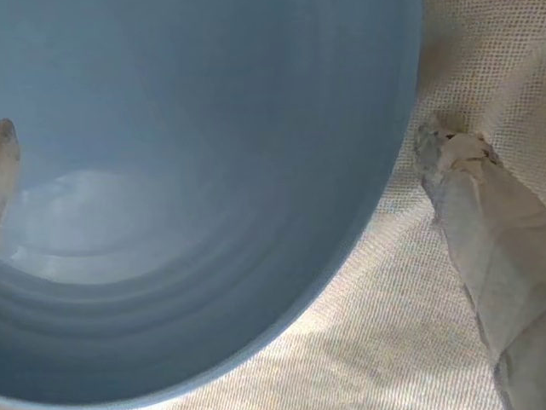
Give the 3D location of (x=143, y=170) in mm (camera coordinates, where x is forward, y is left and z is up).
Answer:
(155, 37, 10)

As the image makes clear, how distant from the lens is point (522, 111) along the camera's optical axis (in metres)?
0.125

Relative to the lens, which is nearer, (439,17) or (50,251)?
(439,17)

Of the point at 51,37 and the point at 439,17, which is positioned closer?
the point at 439,17

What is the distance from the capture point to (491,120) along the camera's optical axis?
12.6 centimetres

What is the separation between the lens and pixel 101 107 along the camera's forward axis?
15.4cm

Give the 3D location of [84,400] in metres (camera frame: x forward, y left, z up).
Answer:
(0.147, 0.051, -0.053)

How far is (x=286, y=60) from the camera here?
138 millimetres

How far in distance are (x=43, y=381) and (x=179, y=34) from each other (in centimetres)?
10.5

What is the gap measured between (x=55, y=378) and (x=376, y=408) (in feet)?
0.285

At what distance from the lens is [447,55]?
0.124m

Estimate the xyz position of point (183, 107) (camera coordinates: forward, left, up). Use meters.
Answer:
(0.148, 0.025, 0.027)

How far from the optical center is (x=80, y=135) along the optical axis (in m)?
0.157

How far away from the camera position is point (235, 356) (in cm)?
13.8

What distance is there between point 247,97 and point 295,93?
0.044 ft

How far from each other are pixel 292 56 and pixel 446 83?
0.036m

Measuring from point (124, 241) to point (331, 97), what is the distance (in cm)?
7.3

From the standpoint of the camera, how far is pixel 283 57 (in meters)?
0.138

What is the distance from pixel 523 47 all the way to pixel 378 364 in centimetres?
8.0

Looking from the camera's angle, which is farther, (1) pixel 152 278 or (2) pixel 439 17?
(1) pixel 152 278

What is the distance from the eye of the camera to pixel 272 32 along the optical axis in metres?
0.138
